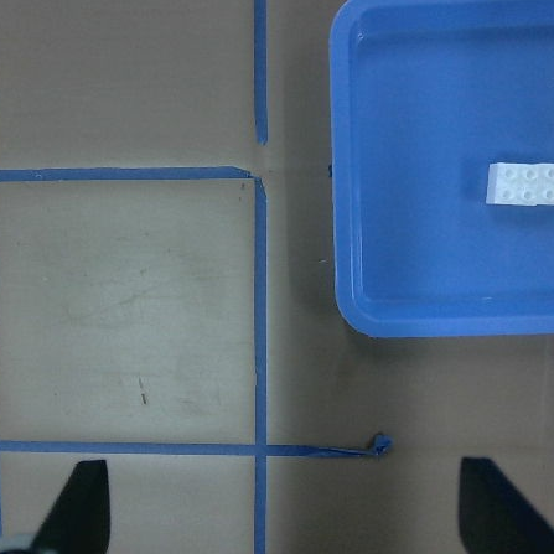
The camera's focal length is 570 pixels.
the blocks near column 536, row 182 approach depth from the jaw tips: 29.8 centimeters
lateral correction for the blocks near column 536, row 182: Right by 21.3 centimeters
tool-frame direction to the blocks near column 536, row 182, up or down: Up
